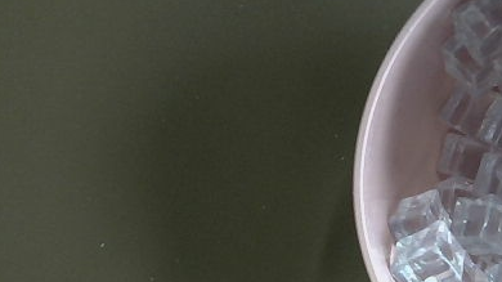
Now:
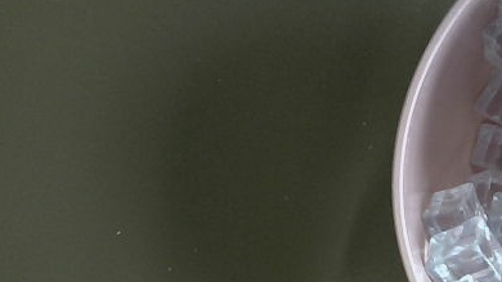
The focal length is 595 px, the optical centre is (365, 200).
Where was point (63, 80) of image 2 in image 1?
[48, 99]
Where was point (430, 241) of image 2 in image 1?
[396, 245]
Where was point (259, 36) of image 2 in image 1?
[234, 54]
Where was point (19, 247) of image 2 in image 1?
[7, 261]
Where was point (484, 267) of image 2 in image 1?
[446, 268]
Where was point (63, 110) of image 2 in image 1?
[48, 128]
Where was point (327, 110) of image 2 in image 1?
[301, 123]
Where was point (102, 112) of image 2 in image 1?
[85, 129]
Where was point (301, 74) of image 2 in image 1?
[275, 89]
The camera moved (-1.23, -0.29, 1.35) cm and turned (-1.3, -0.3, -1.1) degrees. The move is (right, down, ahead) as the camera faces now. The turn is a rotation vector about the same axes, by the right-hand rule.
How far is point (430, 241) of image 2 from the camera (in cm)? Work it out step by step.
Match in image 1: (396, 245)
Lens distortion: small
Corrected for the turn = (396, 245) rotated by (1.3, 0.3, 1.1) degrees = (398, 232)
Shift in x = 398 - 430 = -32 px
Pixels from centre = 398 - 365 = 33 px
Depth = (focal length · move right - pixels from centre · move ahead) / shift = (595 · (-1.23) - 33 · 1.35) / (-32) = (-731.85 - 44.55) / (-32) = -776.4 / (-32) = 24.3 cm
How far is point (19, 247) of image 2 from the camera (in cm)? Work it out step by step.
Match in image 1: (7, 261)
Lens distortion: small
Corrected for the turn = (7, 261) rotated by (1.3, 0.3, 1.1) degrees = (11, 240)
Shift in x = 11 - 19 = -8 px, too small to triangulate
Estimated depth ≈ 30.9 cm
